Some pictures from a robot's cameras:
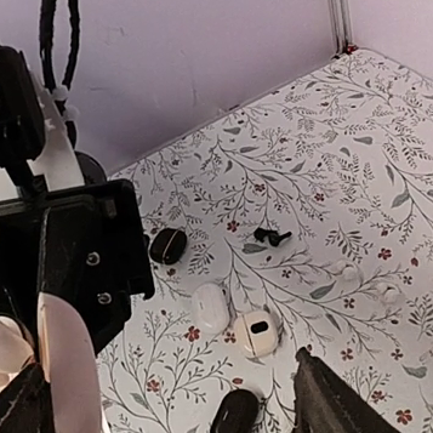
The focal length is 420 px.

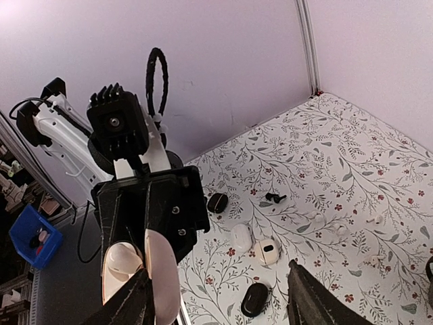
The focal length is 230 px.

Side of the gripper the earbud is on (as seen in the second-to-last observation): left
